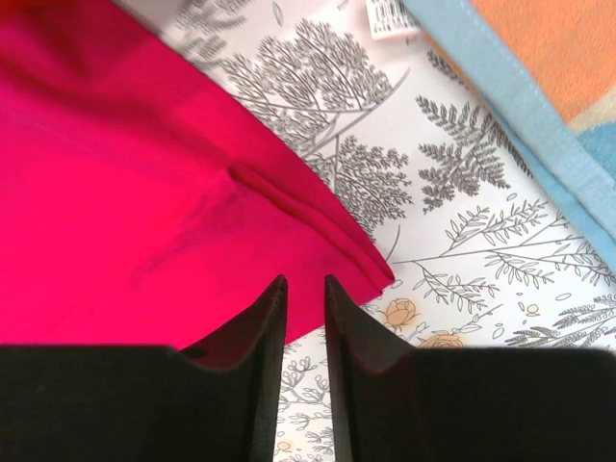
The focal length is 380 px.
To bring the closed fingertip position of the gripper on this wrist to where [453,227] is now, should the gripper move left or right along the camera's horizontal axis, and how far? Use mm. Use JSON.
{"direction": "right", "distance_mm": 74}

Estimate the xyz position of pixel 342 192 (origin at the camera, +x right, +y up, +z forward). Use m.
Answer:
(0.016, 0.021, 0.182)

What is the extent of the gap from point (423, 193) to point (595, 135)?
0.070 m

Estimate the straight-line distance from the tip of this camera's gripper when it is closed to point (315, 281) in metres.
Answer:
0.055

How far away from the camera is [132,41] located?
15.3 cm

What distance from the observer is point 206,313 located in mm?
219

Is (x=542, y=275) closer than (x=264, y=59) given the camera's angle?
No

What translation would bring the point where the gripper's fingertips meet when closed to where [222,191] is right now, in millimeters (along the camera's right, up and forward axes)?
(-39, 40, 30)

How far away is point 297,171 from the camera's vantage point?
0.580 ft

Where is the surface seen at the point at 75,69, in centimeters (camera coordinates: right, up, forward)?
(-9.7, 6.9, 15.6)

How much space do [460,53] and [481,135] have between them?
0.048m

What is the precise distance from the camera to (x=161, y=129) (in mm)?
168

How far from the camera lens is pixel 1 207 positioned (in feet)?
0.632

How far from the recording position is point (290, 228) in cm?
19.0

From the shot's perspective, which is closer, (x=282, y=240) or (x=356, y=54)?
(x=356, y=54)

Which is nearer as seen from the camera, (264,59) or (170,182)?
(264,59)

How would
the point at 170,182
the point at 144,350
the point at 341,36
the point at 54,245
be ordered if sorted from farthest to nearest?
the point at 54,245
the point at 170,182
the point at 341,36
the point at 144,350

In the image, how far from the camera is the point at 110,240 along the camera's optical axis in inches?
7.82

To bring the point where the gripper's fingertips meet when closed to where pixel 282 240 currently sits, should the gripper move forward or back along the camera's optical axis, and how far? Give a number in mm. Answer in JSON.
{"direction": "forward", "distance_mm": 44}

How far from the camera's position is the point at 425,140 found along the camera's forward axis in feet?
0.555

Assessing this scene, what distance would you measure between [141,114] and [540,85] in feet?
0.528

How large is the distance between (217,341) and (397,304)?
14.7 centimetres

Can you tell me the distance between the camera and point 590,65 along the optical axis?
13.7cm

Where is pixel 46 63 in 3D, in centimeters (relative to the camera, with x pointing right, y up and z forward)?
(-10.8, 7.1, 15.4)

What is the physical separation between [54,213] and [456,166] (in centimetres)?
20.1

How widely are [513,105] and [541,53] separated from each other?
0.062 ft

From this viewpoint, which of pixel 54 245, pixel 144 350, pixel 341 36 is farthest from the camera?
pixel 54 245
